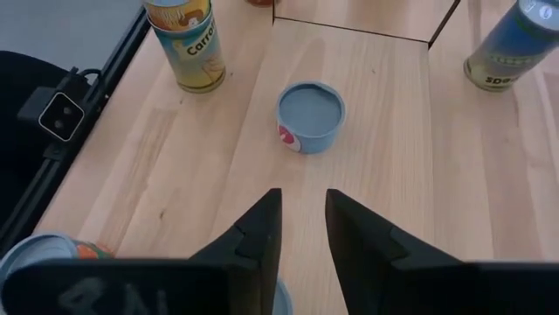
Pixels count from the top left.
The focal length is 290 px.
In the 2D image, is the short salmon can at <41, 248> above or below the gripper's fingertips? The short salmon can at <41, 248> appears below the gripper's fingertips in the 2D image.
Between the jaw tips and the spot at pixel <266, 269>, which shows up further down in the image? In the image, the spot at pixel <266, 269> appears further down.
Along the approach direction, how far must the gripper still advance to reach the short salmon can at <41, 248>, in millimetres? Close to 95 millimetres.
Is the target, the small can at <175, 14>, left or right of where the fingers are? My answer: left.
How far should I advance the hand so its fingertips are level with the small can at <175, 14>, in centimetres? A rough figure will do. 20 centimetres.
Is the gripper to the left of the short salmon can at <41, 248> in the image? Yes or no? no
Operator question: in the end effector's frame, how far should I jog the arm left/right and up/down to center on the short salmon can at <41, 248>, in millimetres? Move 206 millimetres left and 96 millimetres down.
